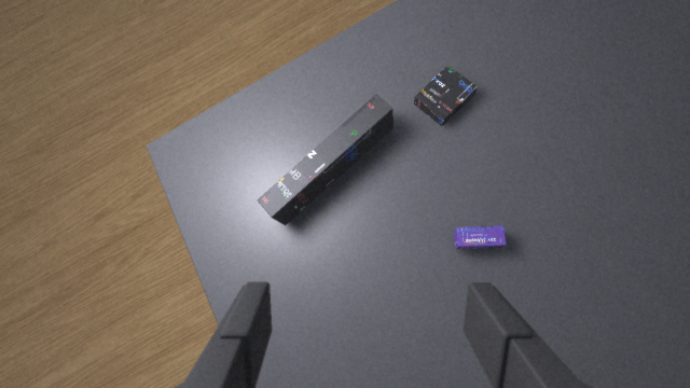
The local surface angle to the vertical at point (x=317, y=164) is 90°.
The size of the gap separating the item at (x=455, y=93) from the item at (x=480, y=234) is 6 in.
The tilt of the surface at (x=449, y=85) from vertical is 90°.
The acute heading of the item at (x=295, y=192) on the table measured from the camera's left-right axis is 42°.
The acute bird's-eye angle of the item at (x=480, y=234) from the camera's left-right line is 1°.
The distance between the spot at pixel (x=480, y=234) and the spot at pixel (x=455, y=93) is 8 in.
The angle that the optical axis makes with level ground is 72°.
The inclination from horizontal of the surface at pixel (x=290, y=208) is 89°.
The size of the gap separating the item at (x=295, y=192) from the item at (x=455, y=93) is 2 in.
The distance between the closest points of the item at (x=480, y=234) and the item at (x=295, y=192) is 6 in.
